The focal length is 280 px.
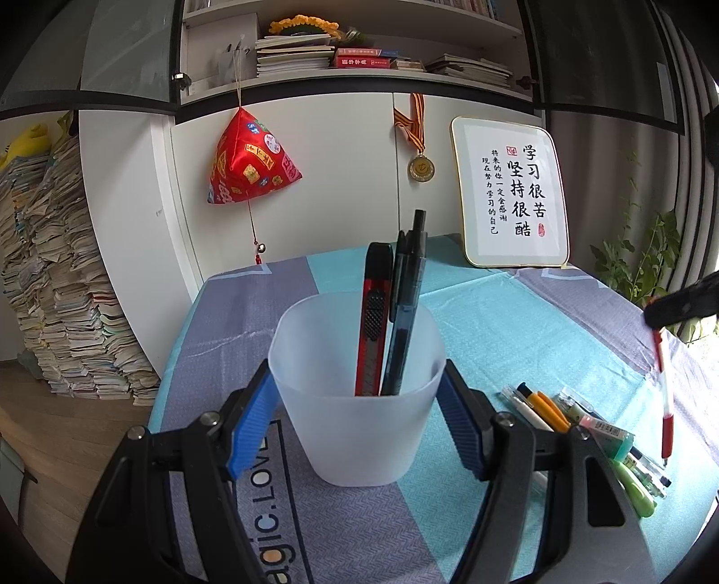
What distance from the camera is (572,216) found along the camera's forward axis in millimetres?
683

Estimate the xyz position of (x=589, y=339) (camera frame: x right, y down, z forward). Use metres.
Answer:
(0.245, 0.049, 0.218)

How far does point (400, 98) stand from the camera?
0.53 metres

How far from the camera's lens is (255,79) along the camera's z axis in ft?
1.46

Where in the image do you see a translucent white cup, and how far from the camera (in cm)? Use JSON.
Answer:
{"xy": [357, 431], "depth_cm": 9.3}

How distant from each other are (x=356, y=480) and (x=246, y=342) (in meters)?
0.18

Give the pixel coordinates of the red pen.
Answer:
(664,395)

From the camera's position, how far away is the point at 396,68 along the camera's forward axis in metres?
0.55

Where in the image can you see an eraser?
(606, 432)

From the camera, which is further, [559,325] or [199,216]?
[199,216]

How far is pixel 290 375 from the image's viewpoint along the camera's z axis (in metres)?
0.12

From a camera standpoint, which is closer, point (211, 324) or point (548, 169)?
point (211, 324)

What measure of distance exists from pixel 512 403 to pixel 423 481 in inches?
3.57

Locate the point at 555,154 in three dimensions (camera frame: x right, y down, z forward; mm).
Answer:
(330, -238, 339)

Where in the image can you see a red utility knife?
[372, 324]

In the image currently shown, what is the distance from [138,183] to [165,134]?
12.9 centimetres

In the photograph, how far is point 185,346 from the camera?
250mm

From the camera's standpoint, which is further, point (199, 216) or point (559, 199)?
point (199, 216)

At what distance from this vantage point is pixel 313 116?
0.51 m

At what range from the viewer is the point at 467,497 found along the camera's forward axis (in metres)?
0.12

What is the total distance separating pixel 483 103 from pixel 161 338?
1.11m
